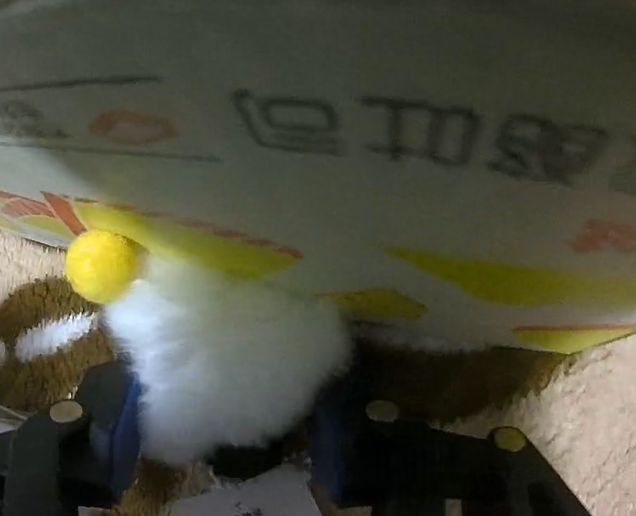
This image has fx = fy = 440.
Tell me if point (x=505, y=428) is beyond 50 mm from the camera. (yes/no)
yes
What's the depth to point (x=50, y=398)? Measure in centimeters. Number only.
12.6
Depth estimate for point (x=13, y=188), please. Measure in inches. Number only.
2.7
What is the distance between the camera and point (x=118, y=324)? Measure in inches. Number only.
3.4
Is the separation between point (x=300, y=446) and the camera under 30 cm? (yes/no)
yes
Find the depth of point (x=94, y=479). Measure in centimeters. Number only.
6.1
